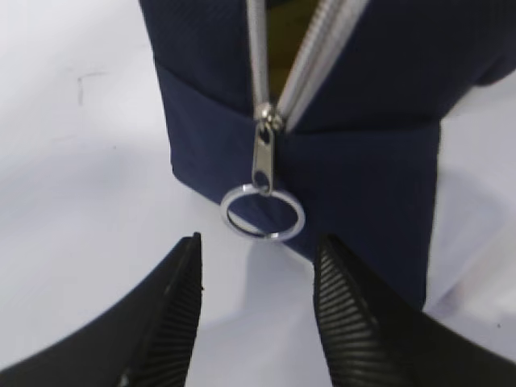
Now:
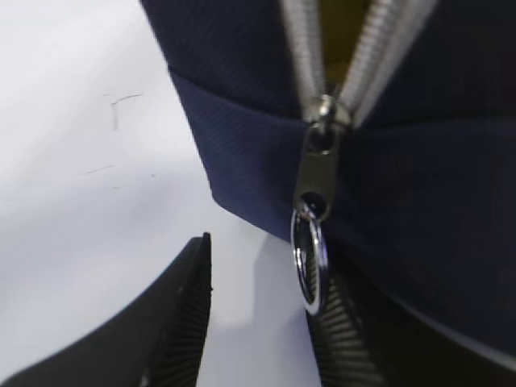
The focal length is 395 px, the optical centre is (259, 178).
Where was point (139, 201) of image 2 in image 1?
[99, 169]
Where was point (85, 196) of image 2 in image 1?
[48, 160]
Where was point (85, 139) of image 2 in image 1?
[50, 109]
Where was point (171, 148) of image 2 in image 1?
[131, 125]
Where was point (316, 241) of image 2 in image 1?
moved
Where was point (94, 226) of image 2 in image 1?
[56, 187]
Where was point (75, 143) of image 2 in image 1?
[40, 111]
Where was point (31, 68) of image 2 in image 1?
out of view
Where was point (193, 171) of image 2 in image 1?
[150, 146]
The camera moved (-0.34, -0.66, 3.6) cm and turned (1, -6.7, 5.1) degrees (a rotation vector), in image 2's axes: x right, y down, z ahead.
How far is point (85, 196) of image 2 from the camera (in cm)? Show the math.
Same point in image 1: (48, 160)
Lens distortion: small
Corrected for the turn = (48, 160) rotated by (-1, 6.7, -5.1) degrees = (104, 184)
Shift in x = 104 - 85 = 19 px
Pixels from centre = 104 - 259 = -155 px
Depth = (focal length * move right - pixels from centre * move ahead) / shift = (395 * (-0.34) - (-155) * 3.6) / 19 = (-134.3 - (-558)) / 19 = 423.7 / 19 = 22.3 cm
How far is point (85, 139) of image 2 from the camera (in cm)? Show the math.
Same point in image 1: (50, 109)
Lens distortion: small
Corrected for the turn = (50, 109) rotated by (-1, 6.7, -5.1) degrees = (102, 135)
Shift in x = 102 - 85 = 17 px
Pixels from centre = 102 - 259 = -157 px
Depth = (focal length * move right - pixels from centre * move ahead) / shift = (395 * (-0.34) - (-157) * 3.6) / 17 = (-134.3 - (-565.2)) / 17 = 430.9 / 17 = 25.3 cm
